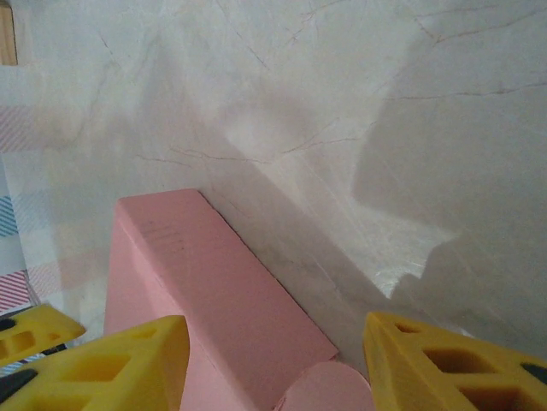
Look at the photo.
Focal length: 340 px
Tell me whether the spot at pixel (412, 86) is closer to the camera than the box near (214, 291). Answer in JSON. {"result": true}
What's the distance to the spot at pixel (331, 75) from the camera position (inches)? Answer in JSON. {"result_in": 4.1}
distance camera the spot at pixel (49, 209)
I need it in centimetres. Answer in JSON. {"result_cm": 41.7}
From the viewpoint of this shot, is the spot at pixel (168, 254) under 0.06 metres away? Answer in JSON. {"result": false}
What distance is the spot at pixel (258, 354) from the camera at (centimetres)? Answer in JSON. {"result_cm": 11.3}
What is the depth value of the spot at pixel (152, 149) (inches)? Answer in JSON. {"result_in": 7.7}
